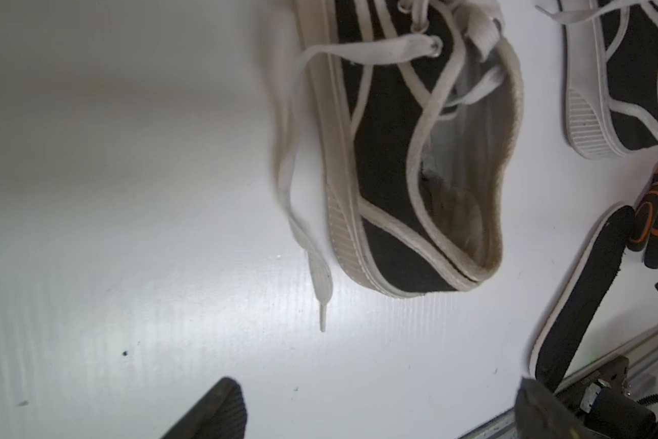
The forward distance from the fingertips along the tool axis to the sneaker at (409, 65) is 9 cm.
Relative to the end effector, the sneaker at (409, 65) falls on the right.
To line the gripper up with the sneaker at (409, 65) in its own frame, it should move 1 cm right and 7 cm up.
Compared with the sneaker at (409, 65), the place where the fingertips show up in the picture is lower.
